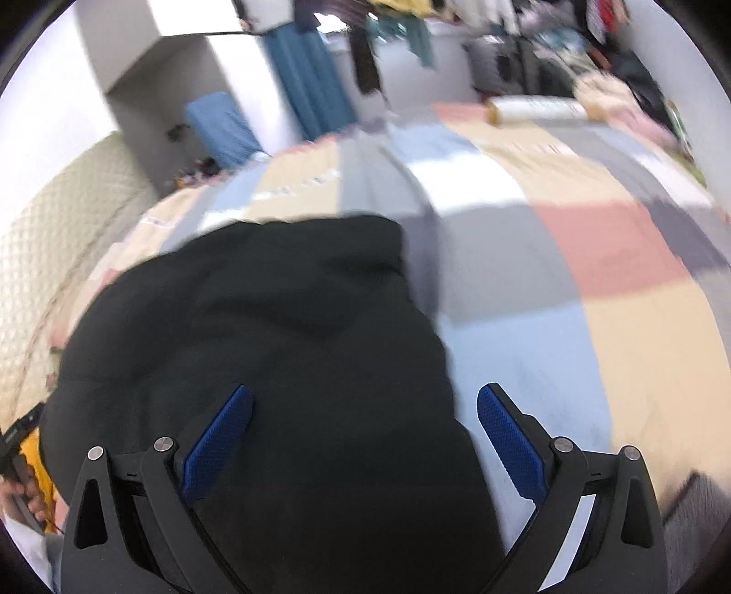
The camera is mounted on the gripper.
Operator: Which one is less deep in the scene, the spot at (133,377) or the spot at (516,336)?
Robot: the spot at (133,377)
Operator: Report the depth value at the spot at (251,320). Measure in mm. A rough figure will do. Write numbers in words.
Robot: one hundred fifty-nine millimetres
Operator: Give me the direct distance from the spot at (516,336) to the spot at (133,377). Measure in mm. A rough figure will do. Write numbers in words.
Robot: two hundred eighty-six millimetres
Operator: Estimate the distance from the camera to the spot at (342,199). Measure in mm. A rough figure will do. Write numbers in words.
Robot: four hundred forty-six millimetres
